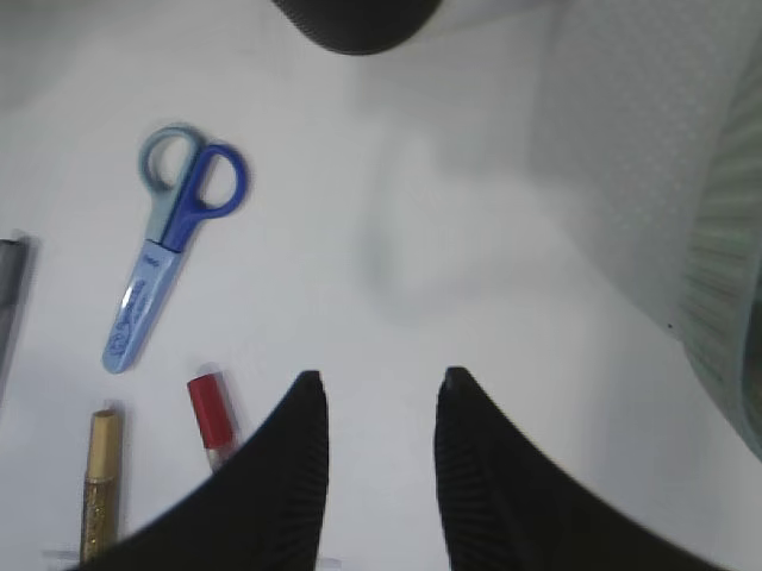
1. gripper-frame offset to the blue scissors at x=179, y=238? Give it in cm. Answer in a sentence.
The hand-frame displacement from the fingertips to the blue scissors at x=179, y=238 is 9.2 centimeters to the left, 3.2 centimeters down and 16.3 centimeters forward.
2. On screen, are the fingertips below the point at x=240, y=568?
No.
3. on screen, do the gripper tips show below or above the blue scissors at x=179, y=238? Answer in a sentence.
The gripper tips appear below the blue scissors at x=179, y=238 in the picture.
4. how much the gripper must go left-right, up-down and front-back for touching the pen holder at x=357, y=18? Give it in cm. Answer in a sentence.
My fingers reach the pen holder at x=357, y=18 once I move 0.5 centimeters to the left, 6.6 centimeters up and 14.6 centimeters forward.
